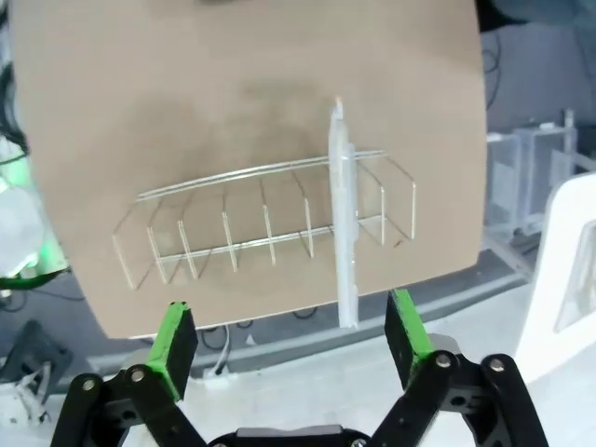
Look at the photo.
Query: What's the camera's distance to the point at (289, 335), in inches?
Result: The depth is 65.6in.
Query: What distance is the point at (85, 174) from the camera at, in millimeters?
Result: 357mm from the camera.
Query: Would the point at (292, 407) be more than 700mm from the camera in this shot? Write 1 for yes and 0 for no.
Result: 1
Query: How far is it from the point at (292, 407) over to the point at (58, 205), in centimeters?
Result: Best guess: 139.4cm.
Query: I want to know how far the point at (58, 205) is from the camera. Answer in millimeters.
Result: I'd say 365mm.
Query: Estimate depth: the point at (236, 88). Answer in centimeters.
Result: Approximately 35.0cm.
